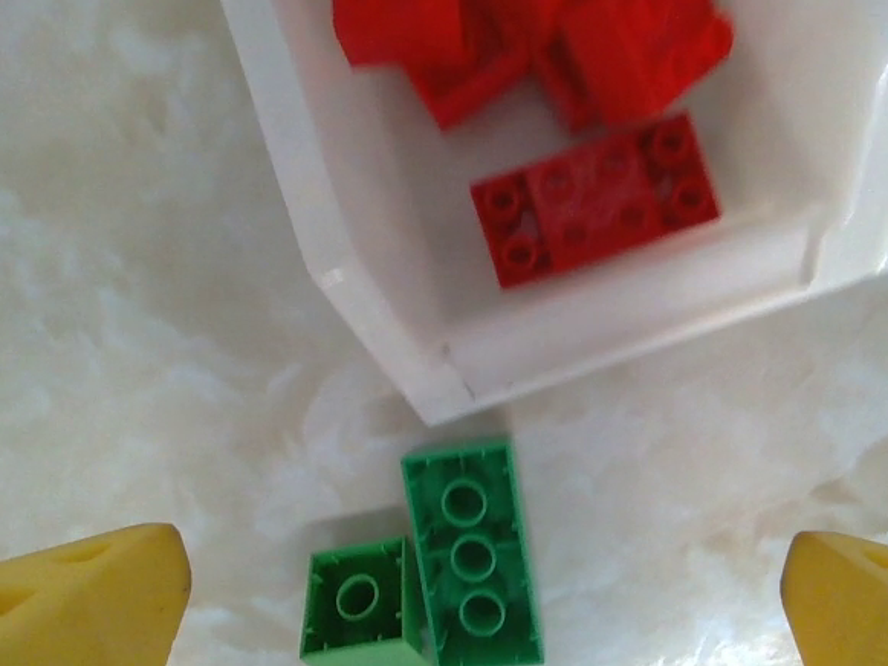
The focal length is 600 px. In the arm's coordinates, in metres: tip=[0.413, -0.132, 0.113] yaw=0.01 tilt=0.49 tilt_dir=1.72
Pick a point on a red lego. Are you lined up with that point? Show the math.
Red lego: pixel (609, 197)
Spot straight below the gripper: (503, 469)
Error right in the picture ≈ 0.029 m
Error up in the picture ≈ 0.076 m
Picture right, in the arm's axes = (cos(yaw), sin(yaw)) = (cos(0.01), sin(0.01)) = (1.000, 0.010)
Picture up, in the arm's axes = (-sin(yaw), cos(yaw)) = (-0.010, 1.000)
Move = error right × picture right + error up × picture up = 0.029 × (1.000, 0.010) + 0.076 × (-0.010, 1.000) = (0.028, 0.076) m
Goal = tip + move = (0.413, -0.132) + (0.028, 0.076) = (0.441, -0.056) m
Length of the move = √(0.028² + 0.076²) = 0.081 m
Lined up (within 0.02 m)? 0.081 ≥ 0.02, so no
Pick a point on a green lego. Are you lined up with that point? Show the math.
Green lego: pixel (463, 500)
Spot straight below the gripper: (503, 469)
Error right in the picture ≈ -0.012 m
Error up in the picture ≈ -0.010 m
Picture right, in the arm's axes = (cos(yaw), sin(yaw)) = (cos(0.01), sin(0.01)) = (1.000, 0.010)
Picture up, in the arm's axes = (-sin(yaw), cos(yaw)) = (-0.010, 1.000)
Move = error right × picture right + error up × picture up = -0.012 × (1.000, 0.010) + (-0.010) × (-0.010, 1.000) = (-0.012, -0.010) m
Goal = tip + move = (0.413, -0.132) + (-0.012, -0.010) = (0.401, -0.142) m
Length of the move = √((-0.012)² + (-0.010)²) = 0.016 m
Lined up (within 0.02 m)? 0.016 < 0.02, so yes
